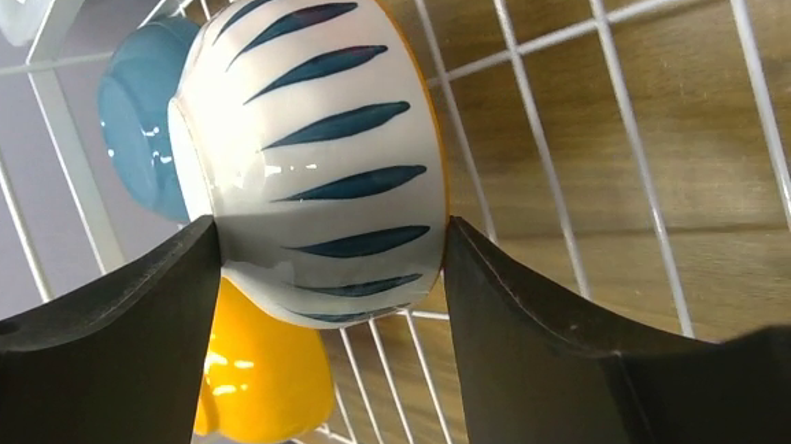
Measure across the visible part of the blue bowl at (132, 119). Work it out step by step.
Physical size ≈ 9.5 cm
Edges: (140, 204), (150, 23)
Size in pixels = √((150 - 140)² + (204 - 23)²) = 181 px
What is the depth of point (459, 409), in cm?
28.5
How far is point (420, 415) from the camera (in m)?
0.314
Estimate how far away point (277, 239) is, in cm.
12.9
